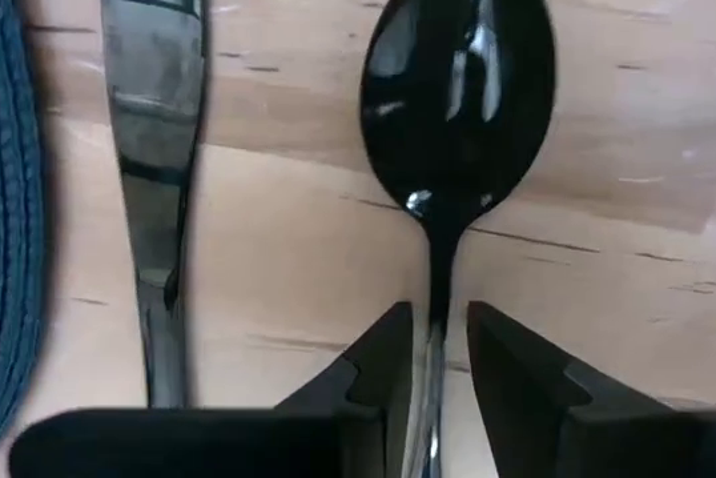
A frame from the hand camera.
Question: A list of the two items meant to run from left to right was accidentally written right to left. Which item heads that mistaken list, the knife at x=157, y=160 or the spoon at x=455, y=121?
(A) the knife (B) the spoon
Answer: (B) the spoon

Question: To stop the knife at x=157, y=160 from being pushed sideways into the spoon at x=455, y=121, which side of the knife at x=157, y=160 should a stopper go on, left or right, as the camera sees it?
(A) left (B) right
Answer: (B) right

